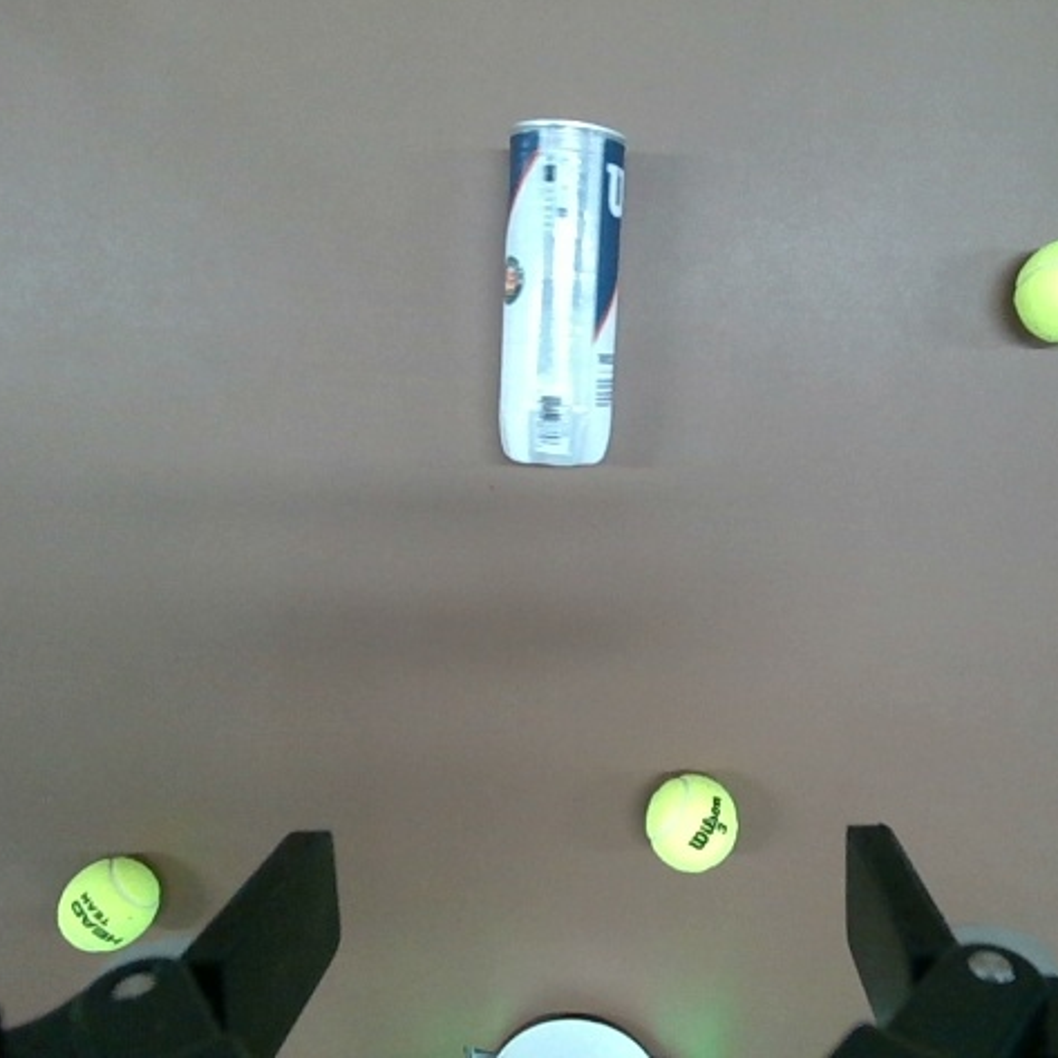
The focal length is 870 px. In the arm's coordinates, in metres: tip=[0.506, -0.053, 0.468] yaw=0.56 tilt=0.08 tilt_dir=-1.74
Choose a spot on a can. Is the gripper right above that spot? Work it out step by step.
Can: at (562, 291)
Spot straight below the gripper: (664, 491)
Error right in the image ≈ -0.060 m
Error up in the image ≈ 0.136 m
Image right, in the arm's axes = (cos(yaw), sin(yaw)) = (cos(0.56), sin(0.56)) = (0.847, 0.531)
Image up, in the arm's axes = (-sin(yaw), cos(yaw)) = (-0.531, 0.847)
Move = error right × image right + error up × image up = -0.060 × (0.847, 0.531) + 0.136 × (-0.531, 0.847) = (-0.123, 0.083) m
Goal = tip + move = (0.506, -0.053) + (-0.123, 0.083) = (0.383, 0.030) m
Distance to move = √((-0.123)² + 0.083²) = 0.148 m
Lined up (within 0.02 m)? 0.148 ≥ 0.02, so no
